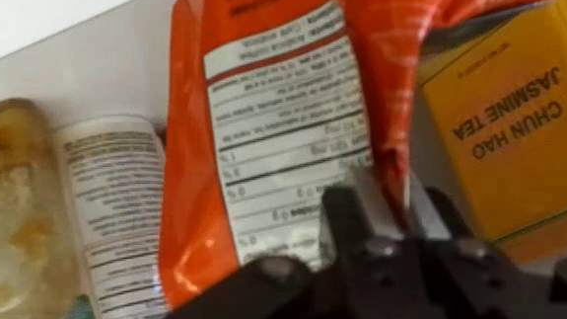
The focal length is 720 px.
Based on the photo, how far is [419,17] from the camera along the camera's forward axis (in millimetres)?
153

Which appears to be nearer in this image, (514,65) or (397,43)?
(397,43)

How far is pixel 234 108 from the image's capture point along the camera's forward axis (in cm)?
18.1

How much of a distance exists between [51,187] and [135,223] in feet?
0.131

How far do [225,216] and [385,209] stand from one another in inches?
1.89

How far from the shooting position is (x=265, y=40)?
7.00 inches

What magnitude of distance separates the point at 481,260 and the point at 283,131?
0.204ft

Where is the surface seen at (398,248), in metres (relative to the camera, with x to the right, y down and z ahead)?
(0.020, 0.016, 0.130)

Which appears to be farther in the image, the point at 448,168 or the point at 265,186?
the point at 448,168

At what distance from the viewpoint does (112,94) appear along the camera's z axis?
1.018ft

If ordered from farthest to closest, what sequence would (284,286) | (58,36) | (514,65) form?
(514,65) > (58,36) > (284,286)

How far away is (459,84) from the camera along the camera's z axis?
13.24 inches

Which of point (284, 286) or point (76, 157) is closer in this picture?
point (284, 286)

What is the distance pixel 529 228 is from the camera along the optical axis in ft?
1.015

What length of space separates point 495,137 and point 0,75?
0.208 m

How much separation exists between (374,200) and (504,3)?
0.057 m

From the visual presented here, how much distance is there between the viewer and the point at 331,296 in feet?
0.409

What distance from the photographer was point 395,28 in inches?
6.10

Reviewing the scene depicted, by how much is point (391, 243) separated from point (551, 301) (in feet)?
0.090

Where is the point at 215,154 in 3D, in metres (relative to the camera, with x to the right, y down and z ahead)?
(-0.018, -0.001, 0.184)

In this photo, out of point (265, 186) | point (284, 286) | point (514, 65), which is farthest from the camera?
point (514, 65)

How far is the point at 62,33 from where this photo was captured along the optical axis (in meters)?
0.254

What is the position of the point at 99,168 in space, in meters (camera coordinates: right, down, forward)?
(-0.083, 0.004, 0.321)
